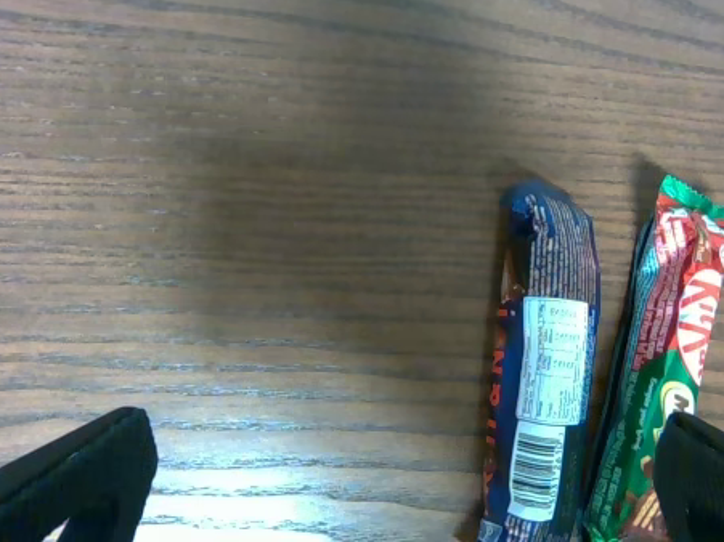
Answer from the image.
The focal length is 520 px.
Which is horizontally closer to the right edge of the image, the red-and-green wrapped bar located at <678, 350> or the dark blue wrapped bar located at <541, 368>?
the red-and-green wrapped bar
If the gripper swept sideways toward the dark blue wrapped bar located at <541, 368>, which of its sides, right or left, would the gripper reach first, as seen from the camera?
left
